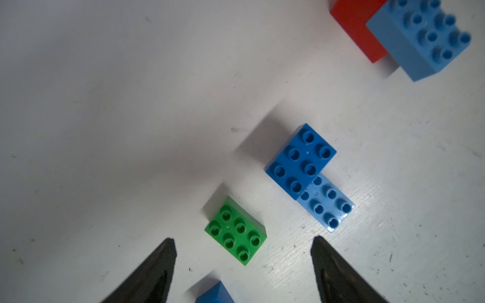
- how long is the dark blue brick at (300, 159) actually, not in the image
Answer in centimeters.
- It comes to about 4.8 centimeters.
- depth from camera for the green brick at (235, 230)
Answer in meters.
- 0.149 meters.
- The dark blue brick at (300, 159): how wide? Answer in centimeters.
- Around 3.2 centimeters, I'd say.
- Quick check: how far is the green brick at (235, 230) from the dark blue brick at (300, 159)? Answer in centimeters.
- Around 8.0 centimeters, point to point.
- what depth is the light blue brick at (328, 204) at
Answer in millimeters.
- Its depth is about 149 millimeters.
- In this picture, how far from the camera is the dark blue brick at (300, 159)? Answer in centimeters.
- The depth is 13.2 centimeters.
